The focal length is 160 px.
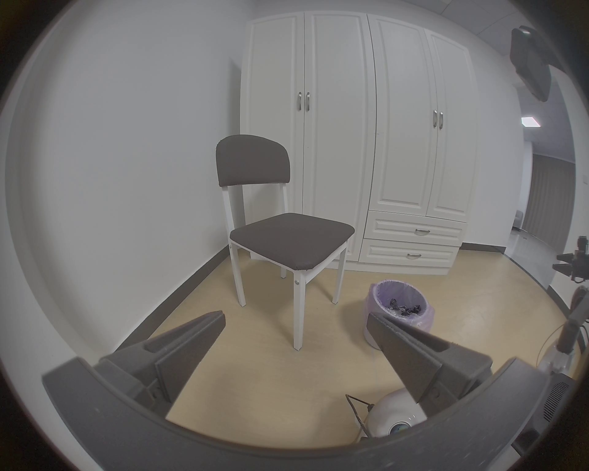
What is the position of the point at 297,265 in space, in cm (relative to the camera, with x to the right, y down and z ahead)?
(0.7, 7.0, 38.9)

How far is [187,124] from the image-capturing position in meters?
0.664

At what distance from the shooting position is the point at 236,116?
1091 millimetres

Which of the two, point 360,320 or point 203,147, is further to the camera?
point 203,147

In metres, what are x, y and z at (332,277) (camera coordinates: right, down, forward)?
(0.257, 0.269, 1.026)

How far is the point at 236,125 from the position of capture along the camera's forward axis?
3.646 feet

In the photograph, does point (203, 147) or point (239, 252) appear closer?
point (203, 147)

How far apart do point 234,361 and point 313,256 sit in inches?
20.83

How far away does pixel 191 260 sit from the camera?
33.62 inches

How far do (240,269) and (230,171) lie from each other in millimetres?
750

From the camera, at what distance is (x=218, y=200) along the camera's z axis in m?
1.066

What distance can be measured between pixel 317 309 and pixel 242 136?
2.832ft

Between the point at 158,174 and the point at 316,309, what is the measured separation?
1020 millimetres

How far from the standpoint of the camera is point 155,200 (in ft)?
1.902

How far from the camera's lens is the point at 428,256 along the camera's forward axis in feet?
3.024

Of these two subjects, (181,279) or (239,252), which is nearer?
(181,279)

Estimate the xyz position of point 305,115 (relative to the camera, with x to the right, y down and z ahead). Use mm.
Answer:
(63, -673, 748)

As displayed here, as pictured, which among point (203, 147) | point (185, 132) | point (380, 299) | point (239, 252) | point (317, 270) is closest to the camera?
point (317, 270)

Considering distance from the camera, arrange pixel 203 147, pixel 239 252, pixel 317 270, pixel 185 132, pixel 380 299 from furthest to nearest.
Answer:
pixel 239 252 → pixel 203 147 → pixel 185 132 → pixel 380 299 → pixel 317 270

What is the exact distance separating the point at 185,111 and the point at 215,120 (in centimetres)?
27.9

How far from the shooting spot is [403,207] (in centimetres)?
84.3

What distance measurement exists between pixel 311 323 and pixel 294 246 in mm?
450

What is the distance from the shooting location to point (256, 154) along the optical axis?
60.4 centimetres
